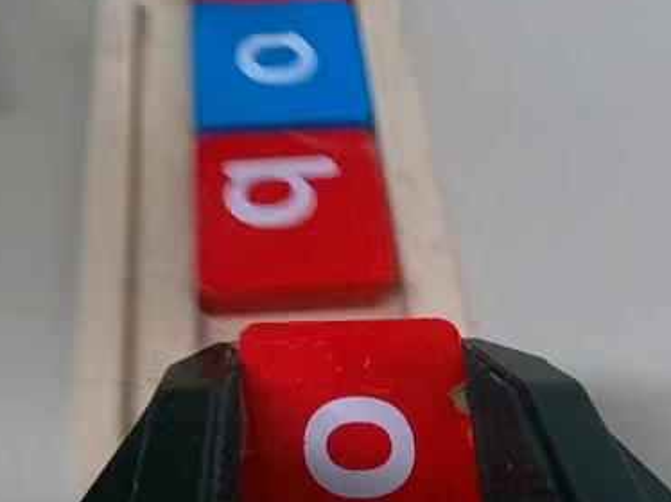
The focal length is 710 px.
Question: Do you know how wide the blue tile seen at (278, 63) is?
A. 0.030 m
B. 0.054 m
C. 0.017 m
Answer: A.

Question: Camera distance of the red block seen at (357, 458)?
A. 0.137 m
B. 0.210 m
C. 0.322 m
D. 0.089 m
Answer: D.

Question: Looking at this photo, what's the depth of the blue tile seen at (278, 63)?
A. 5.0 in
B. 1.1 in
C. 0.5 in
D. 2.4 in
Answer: A.

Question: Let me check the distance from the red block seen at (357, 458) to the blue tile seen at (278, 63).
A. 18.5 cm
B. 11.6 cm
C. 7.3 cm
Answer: C.

